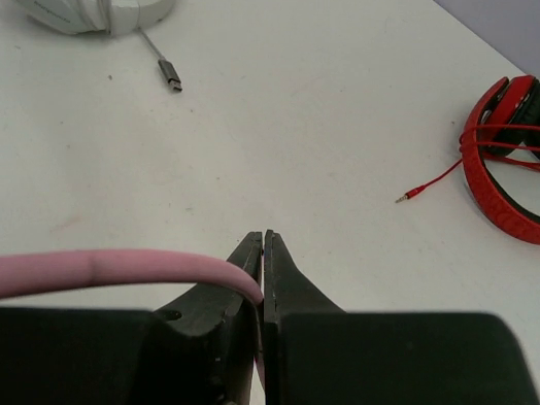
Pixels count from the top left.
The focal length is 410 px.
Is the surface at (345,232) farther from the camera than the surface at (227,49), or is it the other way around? the surface at (227,49)
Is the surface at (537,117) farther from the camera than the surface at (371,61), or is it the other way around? the surface at (371,61)
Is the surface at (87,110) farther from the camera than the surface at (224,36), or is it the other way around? the surface at (224,36)
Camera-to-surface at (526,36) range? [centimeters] roughly 52.5 centimeters
